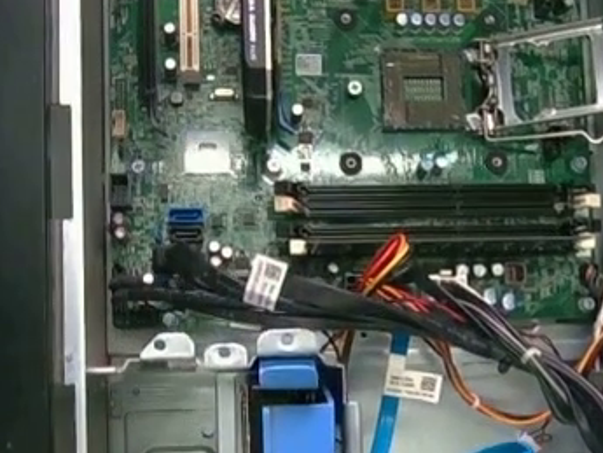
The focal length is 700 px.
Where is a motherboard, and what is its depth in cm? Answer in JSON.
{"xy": [434, 62], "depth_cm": 35.0}
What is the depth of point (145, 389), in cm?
34.8
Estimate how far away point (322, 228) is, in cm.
33.4
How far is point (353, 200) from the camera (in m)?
0.337
